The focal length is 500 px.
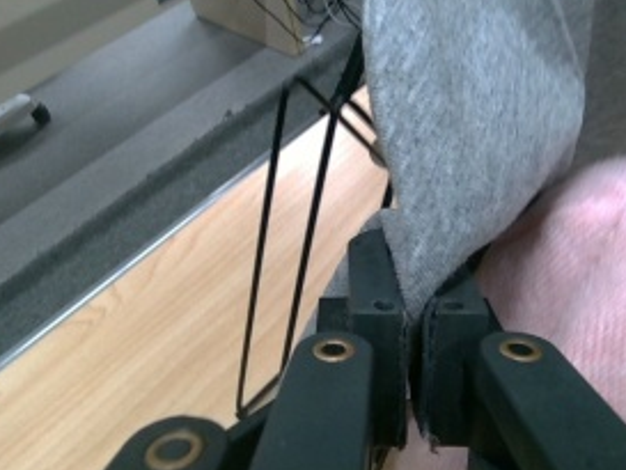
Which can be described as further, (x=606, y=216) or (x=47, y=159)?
(x=47, y=159)

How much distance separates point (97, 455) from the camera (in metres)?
0.300

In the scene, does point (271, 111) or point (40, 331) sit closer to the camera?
point (40, 331)

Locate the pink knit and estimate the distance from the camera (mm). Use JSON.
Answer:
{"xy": [622, 262], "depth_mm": 98}

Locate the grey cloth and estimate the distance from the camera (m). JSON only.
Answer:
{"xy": [503, 95], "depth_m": 0.093}

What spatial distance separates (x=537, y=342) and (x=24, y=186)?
1623 mm

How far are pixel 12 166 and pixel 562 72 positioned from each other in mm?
1702

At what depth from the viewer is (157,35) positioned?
186.3 cm

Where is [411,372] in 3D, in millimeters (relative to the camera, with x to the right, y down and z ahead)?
(18, 25, 90)

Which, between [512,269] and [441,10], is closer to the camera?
[441,10]

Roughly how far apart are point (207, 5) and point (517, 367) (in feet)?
6.484

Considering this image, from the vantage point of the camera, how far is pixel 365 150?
422mm

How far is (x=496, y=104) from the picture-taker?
92mm

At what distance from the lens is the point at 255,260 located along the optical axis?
14.37 inches

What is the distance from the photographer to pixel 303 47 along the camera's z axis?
162.7 centimetres

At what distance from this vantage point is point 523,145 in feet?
0.313

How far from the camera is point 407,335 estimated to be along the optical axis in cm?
8.6

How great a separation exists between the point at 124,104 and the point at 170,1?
443 millimetres

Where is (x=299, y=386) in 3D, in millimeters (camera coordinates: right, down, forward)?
(-2, 20, 65)
